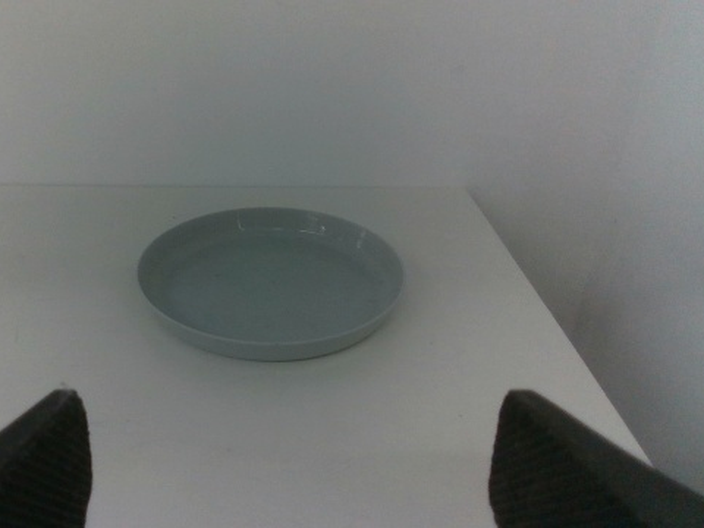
gripper tip distance to the grey bowl at (272, 283): 36 cm.
